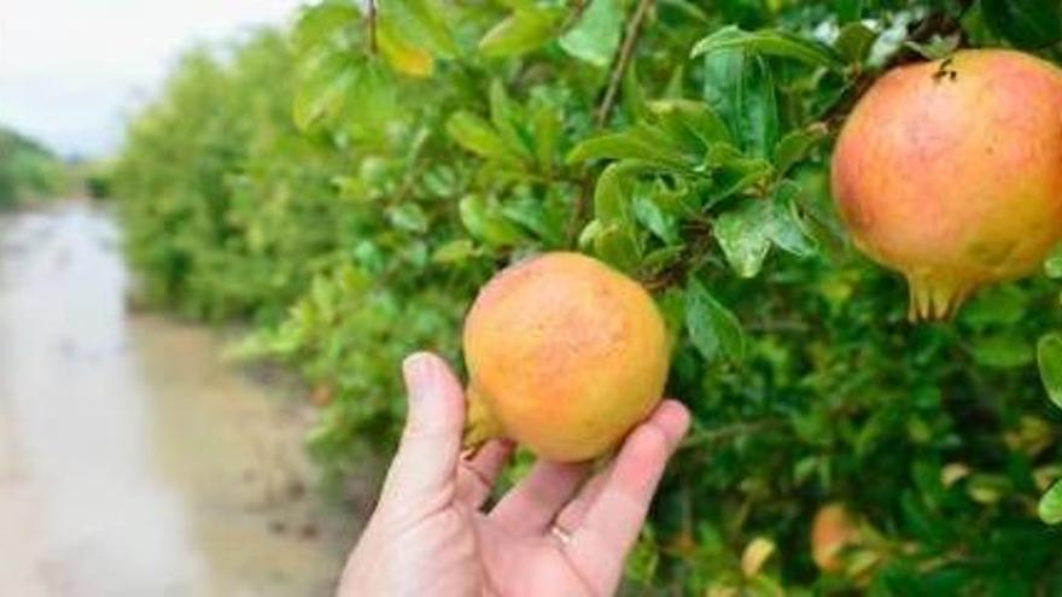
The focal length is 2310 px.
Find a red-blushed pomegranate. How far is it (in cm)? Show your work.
Location: (562, 356)
Opposite edges: (466, 431), (649, 296)
Size in pixels = sqrt((649 - 466)^2 + (431 - 296)^2) = 227 px
True size ≈ 8.5 cm
Depth = focal length * true size / size in pixels = 2310 * 8.5 / 227 = 86.5 cm
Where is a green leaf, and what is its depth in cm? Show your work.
Location: (770, 46)
Opposite edges: (699, 41), (842, 57)
Size in pixels = sqrt((842 - 699)^2 + (57 - 41)^2) = 144 px
True size ≈ 5.2 cm
Depth = focal length * true size / size in pixels = 2310 * 5.2 / 144 = 83.4 cm
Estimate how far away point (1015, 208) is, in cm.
76.7
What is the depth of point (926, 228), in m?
0.776
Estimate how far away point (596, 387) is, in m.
0.857
